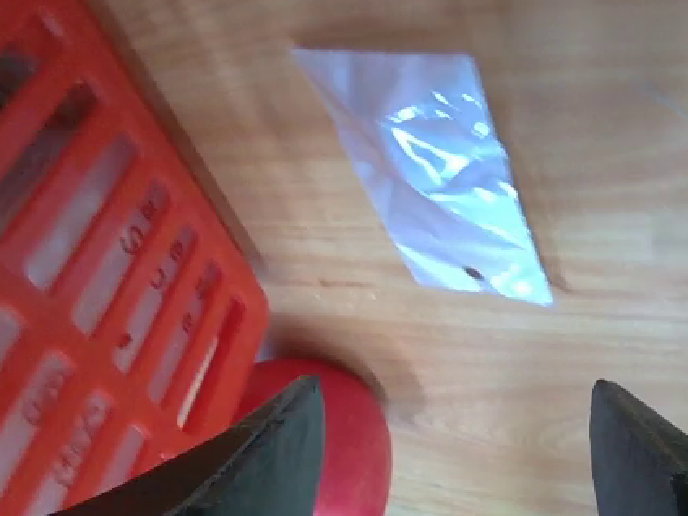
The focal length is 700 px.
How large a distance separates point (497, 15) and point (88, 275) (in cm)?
10.2

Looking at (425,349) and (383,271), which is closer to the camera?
(383,271)

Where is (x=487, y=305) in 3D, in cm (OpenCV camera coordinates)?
(4.2, 1.4, 20.1)

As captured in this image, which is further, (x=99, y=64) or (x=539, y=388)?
(x=539, y=388)

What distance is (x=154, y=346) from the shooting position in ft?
0.590

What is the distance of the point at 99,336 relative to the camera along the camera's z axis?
0.543 ft

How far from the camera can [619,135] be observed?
14.0 cm

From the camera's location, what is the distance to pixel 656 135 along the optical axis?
13.6 centimetres

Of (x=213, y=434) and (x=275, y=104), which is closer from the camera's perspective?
(x=275, y=104)

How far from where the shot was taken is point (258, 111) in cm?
18.0

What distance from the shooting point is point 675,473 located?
86 mm

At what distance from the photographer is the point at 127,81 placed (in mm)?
175

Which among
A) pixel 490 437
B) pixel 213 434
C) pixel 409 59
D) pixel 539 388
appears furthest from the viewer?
pixel 490 437

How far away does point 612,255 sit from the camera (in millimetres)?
165

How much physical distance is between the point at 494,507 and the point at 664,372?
0.499 feet

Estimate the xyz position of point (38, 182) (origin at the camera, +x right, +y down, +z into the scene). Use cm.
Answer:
(-6.3, -1.5, 16.0)

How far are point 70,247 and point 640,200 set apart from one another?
0.415 feet

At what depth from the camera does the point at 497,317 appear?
203 millimetres

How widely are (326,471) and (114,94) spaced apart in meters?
0.130

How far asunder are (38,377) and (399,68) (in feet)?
0.325

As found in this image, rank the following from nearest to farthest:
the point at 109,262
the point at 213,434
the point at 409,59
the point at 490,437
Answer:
1. the point at 409,59
2. the point at 109,262
3. the point at 213,434
4. the point at 490,437

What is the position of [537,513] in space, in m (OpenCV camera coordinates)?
(0.088, 0.116, 0.303)

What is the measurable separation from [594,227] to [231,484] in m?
0.109
